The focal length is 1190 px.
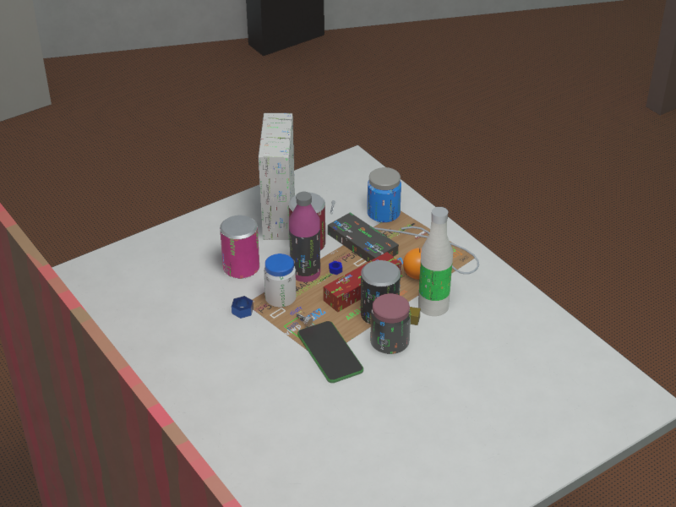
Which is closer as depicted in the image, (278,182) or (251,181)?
(278,182)

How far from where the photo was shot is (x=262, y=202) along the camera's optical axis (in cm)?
241.6

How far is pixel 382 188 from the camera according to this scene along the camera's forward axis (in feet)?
8.07

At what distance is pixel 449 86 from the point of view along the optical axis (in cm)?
461.6

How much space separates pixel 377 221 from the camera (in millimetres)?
2525

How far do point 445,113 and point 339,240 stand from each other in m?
2.10

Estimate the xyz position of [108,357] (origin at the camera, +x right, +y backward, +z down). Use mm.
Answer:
(-344, -1789, 157)

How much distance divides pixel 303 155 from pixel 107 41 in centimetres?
108.7

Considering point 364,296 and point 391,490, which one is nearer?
point 391,490

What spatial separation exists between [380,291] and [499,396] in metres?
0.29

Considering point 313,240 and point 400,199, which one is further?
point 400,199

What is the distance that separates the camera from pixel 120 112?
4473 mm

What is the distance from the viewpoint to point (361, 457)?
6.641ft

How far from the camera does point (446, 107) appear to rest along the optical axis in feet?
14.76

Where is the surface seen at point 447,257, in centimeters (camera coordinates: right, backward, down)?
(20.3, -221.2, 0.7)

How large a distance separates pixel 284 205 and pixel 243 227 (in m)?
0.12

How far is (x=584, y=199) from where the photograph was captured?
4053 mm
